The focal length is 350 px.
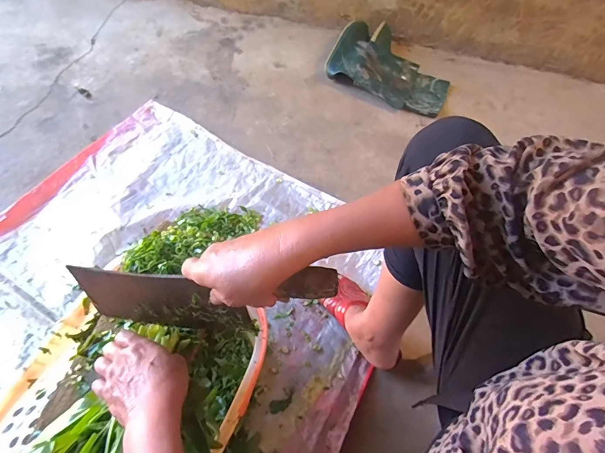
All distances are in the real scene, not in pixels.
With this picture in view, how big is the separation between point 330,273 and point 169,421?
0.681 ft

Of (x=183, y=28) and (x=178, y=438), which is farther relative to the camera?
(x=183, y=28)

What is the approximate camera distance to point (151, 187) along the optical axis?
2.961ft

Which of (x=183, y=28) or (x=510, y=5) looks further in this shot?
(x=183, y=28)

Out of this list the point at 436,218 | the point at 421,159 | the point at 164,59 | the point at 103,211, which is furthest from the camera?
the point at 164,59

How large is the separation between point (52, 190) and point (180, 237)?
57.9 cm

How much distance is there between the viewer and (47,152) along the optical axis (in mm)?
953

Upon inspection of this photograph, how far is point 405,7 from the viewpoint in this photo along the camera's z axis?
1150mm

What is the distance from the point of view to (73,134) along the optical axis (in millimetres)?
984

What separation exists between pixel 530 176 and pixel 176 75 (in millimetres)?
1130

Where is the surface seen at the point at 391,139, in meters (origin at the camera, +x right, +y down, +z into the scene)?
(0.265, -0.260, 1.041)

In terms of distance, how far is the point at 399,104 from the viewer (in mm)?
1080

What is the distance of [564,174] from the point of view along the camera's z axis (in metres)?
0.25

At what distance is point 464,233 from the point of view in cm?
28.8

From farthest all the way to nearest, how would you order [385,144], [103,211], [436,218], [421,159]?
1. [385,144]
2. [103,211]
3. [421,159]
4. [436,218]

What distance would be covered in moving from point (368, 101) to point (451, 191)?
91.2 centimetres

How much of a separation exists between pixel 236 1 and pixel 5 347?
4.141 feet

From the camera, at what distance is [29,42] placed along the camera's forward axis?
1.18m

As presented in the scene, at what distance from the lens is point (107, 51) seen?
3.895ft

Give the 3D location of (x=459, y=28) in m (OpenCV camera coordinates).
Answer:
(0.495, -0.625, 1.103)

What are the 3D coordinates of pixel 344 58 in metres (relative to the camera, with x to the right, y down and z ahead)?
(0.135, -0.536, 1.113)

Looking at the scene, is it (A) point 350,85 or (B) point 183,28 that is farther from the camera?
(B) point 183,28

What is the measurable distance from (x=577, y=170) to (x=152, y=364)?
17.05 inches
